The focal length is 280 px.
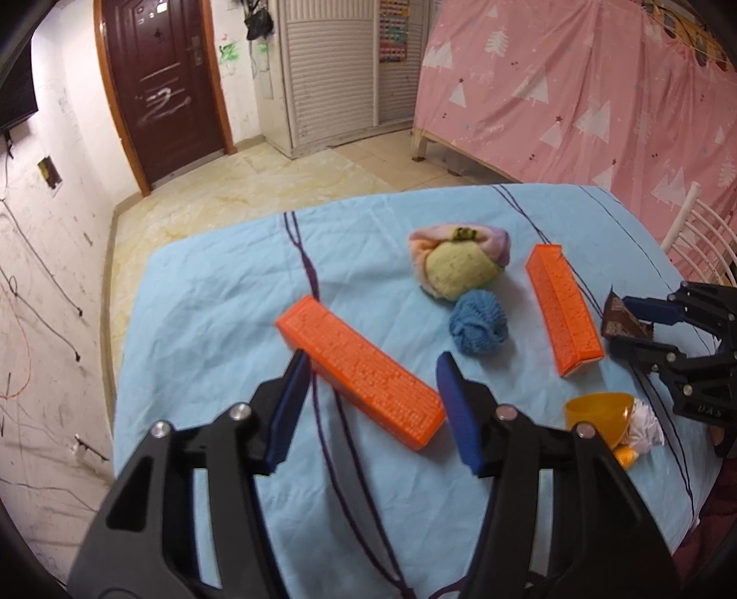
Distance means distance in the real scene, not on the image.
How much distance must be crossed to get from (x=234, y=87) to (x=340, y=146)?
3.430ft

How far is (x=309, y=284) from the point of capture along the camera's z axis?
0.567ft

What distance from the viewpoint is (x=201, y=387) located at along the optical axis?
0.424 feet

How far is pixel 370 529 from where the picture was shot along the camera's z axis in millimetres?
91

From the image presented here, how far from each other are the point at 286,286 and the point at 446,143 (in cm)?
172.2

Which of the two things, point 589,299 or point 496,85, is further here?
point 496,85

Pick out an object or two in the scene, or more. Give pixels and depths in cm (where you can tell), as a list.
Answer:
- white chair (699,244)
- orange box (359,369): 11.9 cm

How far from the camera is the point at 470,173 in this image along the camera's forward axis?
5.517ft

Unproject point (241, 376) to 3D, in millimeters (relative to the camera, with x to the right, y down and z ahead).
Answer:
(-71, 45, 136)

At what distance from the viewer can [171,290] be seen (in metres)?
0.17

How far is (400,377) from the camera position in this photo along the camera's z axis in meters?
0.12

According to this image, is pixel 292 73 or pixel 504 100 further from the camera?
pixel 292 73

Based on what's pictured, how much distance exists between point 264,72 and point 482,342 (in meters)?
2.18

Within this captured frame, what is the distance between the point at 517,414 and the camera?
0.07 meters

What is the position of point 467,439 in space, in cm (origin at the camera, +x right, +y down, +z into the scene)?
(2.8, 4.3, 7.2)

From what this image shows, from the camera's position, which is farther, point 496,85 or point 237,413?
point 496,85

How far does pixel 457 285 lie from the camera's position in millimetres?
155

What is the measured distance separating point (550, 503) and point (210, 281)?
0.24 metres
